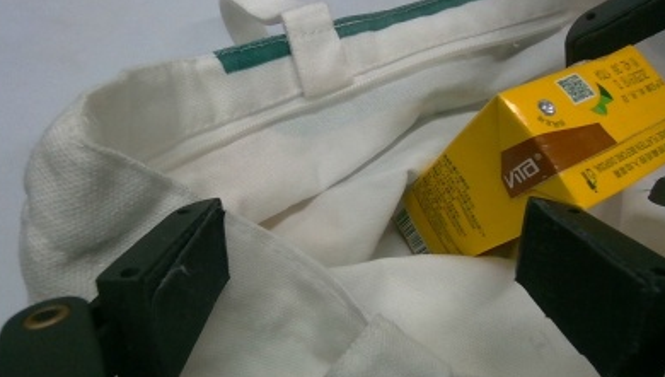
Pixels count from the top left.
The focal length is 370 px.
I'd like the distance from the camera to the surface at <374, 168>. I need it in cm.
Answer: 17.0 centimetres
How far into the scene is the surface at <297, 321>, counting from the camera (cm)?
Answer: 11.3 centimetres
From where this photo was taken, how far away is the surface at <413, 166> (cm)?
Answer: 15.9 centimetres
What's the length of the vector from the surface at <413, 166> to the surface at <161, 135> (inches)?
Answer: 3.9 inches
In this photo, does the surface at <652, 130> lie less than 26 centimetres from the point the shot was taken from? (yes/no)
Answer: yes
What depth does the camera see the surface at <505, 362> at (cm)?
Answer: 12.5 centimetres
